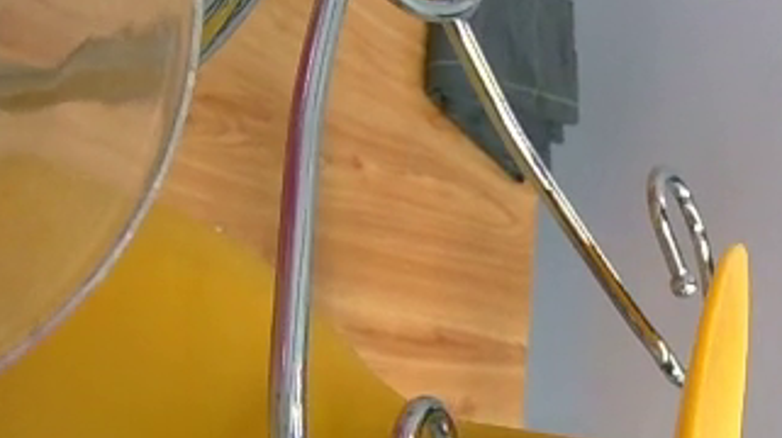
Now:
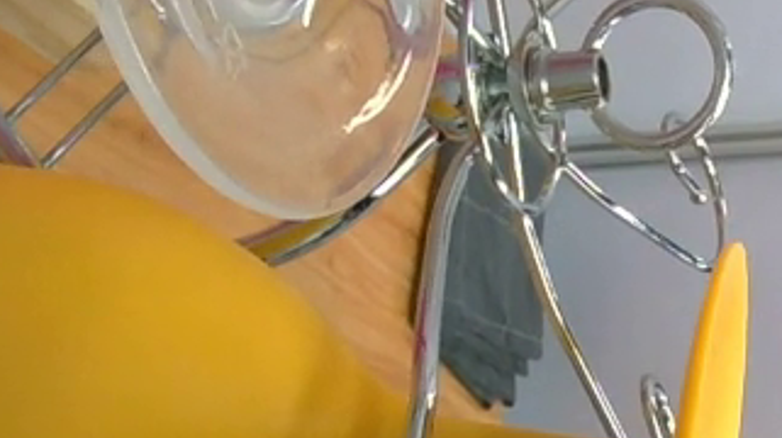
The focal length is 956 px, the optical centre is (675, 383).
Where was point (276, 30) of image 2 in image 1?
out of view
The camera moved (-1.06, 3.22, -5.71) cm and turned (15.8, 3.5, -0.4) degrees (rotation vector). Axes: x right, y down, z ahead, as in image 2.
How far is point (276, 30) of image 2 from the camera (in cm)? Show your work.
Same point in image 1: out of view, so can't triangulate
Depth by eye ≈ 10.9 cm
